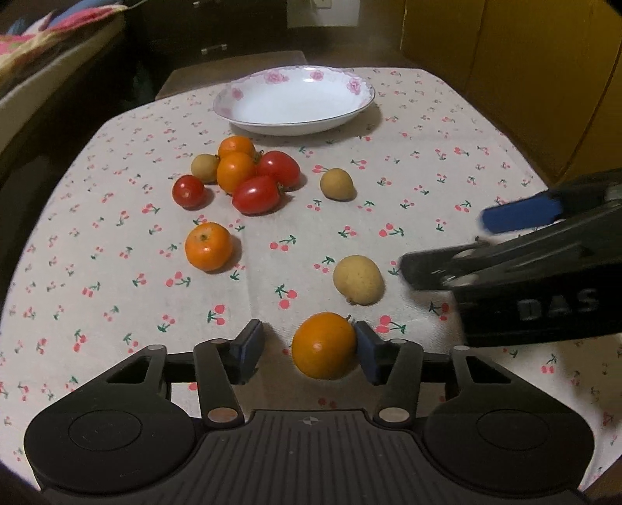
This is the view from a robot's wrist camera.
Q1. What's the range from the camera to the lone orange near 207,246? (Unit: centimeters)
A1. 18.2 cm.

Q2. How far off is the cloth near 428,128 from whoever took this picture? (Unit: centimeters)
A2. 29.9 cm.

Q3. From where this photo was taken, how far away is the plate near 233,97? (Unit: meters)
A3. 0.315 m.

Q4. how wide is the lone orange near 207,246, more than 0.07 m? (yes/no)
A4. No.

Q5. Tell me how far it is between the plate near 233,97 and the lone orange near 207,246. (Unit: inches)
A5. 9.4 in.

